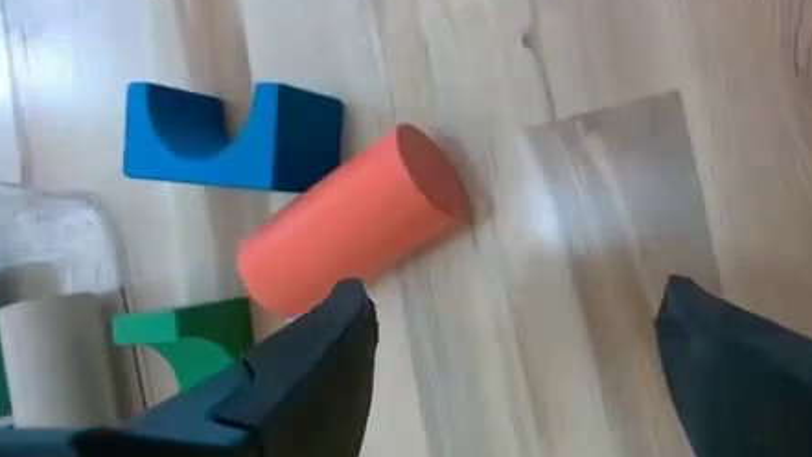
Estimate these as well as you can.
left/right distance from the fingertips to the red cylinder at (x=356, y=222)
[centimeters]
left 3.7 cm
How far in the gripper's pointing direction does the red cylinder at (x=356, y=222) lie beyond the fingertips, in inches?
1.7 in
